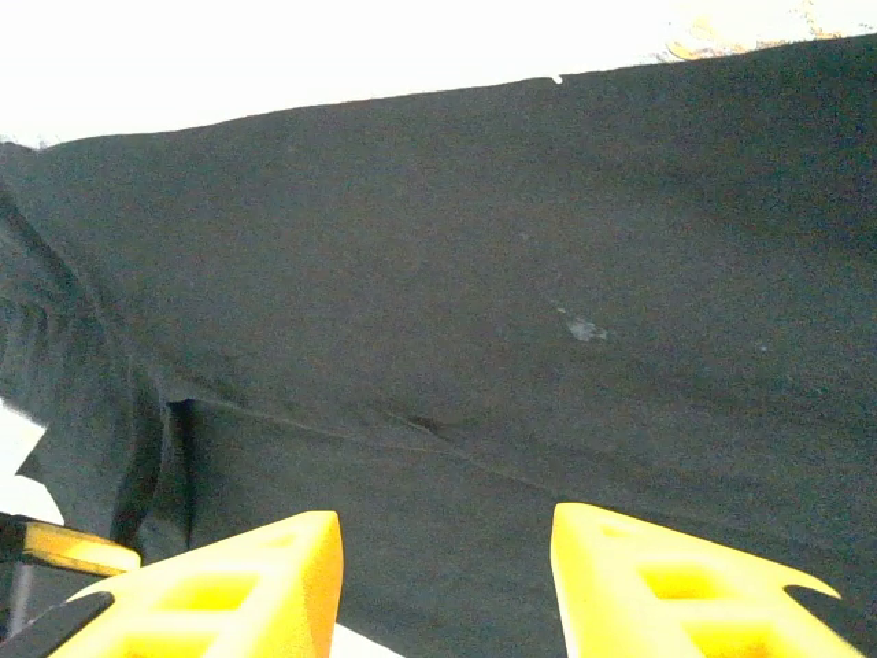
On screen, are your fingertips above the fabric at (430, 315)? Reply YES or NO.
NO.
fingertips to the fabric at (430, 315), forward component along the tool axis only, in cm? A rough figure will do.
It's 14 centimeters.
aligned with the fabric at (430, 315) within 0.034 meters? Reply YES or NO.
YES
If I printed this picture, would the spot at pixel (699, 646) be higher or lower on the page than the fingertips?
In the picture, the spot at pixel (699, 646) appears lower than the fingertips.
